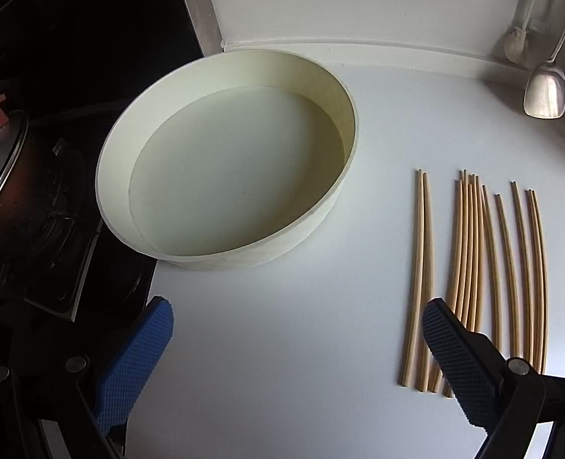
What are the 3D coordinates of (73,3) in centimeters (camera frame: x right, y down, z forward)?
(-31.2, -31.9, 28.0)

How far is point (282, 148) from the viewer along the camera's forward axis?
34.3cm

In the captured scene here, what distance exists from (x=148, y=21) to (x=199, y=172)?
235 mm

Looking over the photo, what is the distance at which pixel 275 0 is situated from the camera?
364mm

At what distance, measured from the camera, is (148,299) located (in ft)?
1.021

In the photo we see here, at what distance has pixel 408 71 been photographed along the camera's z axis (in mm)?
417

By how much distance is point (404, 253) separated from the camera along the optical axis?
0.296 metres

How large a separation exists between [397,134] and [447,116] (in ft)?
0.295

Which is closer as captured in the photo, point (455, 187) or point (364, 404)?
point (364, 404)

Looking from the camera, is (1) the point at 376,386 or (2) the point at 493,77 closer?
(1) the point at 376,386

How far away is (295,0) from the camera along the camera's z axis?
0.360 metres

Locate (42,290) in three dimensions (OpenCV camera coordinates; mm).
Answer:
(-332, 89, 328)

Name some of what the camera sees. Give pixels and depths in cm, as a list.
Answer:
- round cream basin (228, 164): 34.3 cm

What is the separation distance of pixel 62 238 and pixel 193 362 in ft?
0.796

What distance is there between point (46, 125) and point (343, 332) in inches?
27.73

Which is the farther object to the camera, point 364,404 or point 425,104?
point 425,104

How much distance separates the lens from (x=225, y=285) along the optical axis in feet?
1.007

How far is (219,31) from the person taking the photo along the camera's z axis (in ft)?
1.378
